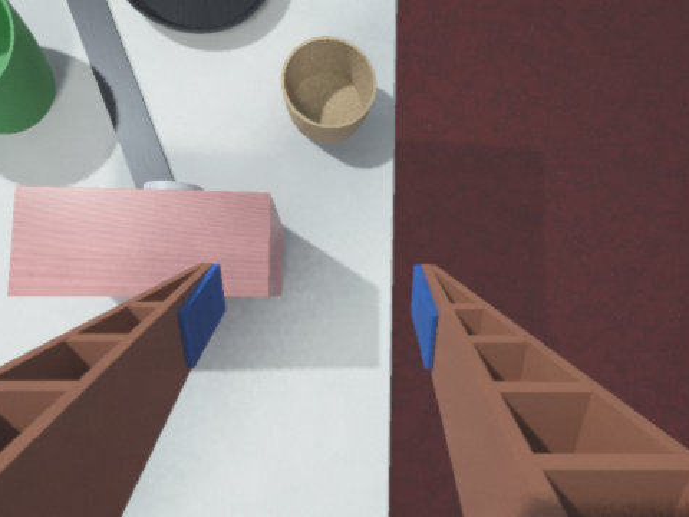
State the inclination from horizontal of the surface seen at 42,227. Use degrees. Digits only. 0
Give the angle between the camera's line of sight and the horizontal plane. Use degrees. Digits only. 83
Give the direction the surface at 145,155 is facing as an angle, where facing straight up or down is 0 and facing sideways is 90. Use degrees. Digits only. 0
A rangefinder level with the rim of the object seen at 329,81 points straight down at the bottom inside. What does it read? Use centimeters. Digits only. 4.3
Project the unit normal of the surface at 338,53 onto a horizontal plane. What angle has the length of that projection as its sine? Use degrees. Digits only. 86
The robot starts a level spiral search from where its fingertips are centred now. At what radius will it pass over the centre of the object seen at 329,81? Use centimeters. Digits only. 16.0
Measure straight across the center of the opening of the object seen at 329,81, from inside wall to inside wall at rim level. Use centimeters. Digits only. 6.8
